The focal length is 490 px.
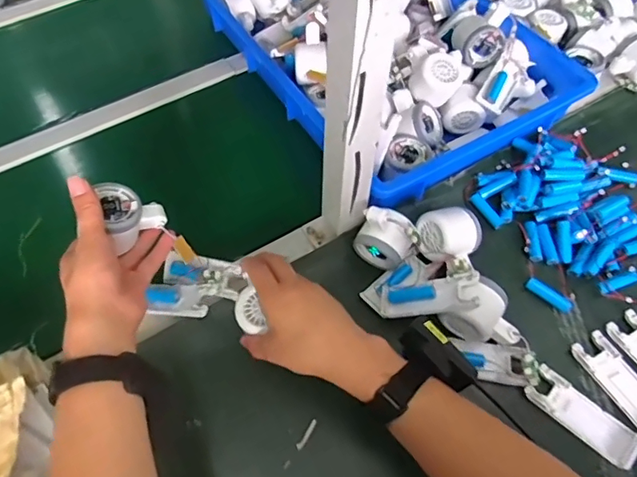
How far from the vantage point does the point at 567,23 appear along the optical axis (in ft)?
2.534

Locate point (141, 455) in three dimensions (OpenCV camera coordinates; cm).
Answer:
(-12.6, 15.2, 34.6)

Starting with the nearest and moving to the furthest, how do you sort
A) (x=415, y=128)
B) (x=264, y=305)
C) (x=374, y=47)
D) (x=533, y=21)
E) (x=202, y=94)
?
(x=374, y=47) < (x=264, y=305) < (x=415, y=128) < (x=533, y=21) < (x=202, y=94)

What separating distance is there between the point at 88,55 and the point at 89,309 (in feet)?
2.610

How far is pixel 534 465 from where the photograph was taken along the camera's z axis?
15.43 inches

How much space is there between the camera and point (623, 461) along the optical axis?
493mm

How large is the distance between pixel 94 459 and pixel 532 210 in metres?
0.551

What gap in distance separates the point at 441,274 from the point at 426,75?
26.2cm

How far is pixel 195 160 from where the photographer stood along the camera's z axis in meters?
1.404

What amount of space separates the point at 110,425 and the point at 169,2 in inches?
36.38

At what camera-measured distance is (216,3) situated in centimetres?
78.1

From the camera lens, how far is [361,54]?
374mm

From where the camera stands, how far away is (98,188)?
47.1 centimetres

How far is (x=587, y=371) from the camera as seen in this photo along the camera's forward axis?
541 mm

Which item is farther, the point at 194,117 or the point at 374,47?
the point at 194,117

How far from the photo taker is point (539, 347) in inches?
22.26

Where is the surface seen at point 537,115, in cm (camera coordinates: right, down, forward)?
(29.7, -17.1, 68.0)

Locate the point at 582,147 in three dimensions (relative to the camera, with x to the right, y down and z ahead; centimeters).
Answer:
(35.3, -12.5, 67.2)

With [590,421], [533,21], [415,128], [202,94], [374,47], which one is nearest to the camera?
[374,47]

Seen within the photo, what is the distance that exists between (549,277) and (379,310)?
0.207 meters

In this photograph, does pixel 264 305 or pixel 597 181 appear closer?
pixel 264 305

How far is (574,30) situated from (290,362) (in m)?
0.699
